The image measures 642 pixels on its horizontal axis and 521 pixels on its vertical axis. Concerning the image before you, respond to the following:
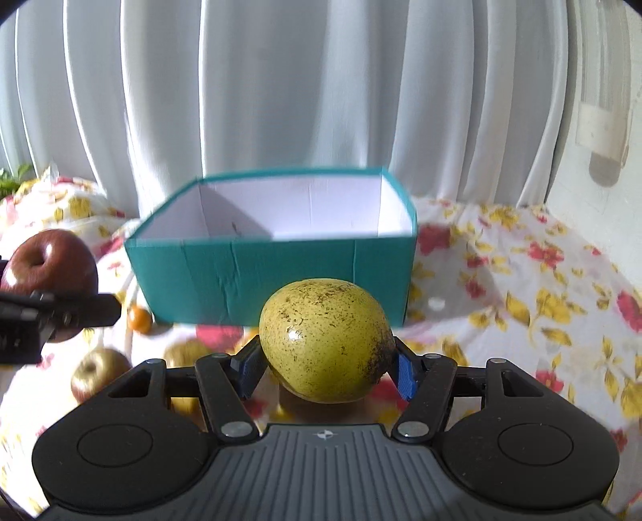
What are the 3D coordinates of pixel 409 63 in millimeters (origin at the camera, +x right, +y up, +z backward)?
(138, 343, -396)

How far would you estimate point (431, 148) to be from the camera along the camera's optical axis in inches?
19.25

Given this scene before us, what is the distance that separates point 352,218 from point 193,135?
0.323 metres

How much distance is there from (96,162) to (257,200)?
0.412 metres

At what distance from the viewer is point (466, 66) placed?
37.8 cm

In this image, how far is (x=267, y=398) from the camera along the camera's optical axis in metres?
0.233

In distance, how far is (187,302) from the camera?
0.905 feet

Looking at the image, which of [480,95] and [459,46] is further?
[480,95]

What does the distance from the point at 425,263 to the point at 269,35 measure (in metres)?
0.431

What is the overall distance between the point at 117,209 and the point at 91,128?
201mm

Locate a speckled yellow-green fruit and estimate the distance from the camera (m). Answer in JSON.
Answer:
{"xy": [326, 341], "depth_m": 0.106}

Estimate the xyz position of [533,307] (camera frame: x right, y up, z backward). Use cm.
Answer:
(25.8, -4.7, -30.4)

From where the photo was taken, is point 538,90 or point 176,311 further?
point 538,90

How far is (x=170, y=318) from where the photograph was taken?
0.292 m

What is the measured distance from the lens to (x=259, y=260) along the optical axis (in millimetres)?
245

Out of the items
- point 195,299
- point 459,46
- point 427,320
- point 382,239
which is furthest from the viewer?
point 459,46

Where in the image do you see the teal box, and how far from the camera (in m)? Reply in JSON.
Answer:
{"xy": [273, 265], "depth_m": 0.248}

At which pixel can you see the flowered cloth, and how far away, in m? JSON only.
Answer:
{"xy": [521, 289], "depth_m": 0.334}

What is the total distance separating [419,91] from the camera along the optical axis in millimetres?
425

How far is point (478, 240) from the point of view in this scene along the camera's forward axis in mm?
432
